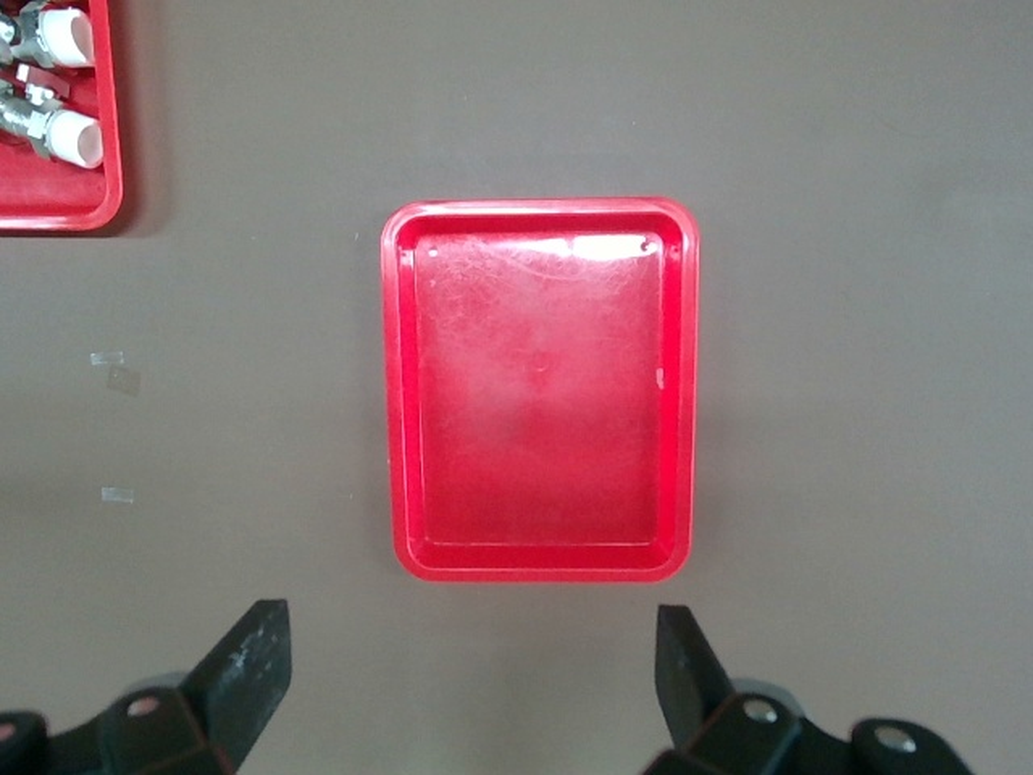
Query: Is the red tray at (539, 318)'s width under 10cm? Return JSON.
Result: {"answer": false}
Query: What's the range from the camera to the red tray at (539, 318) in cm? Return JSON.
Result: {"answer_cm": 55.3}
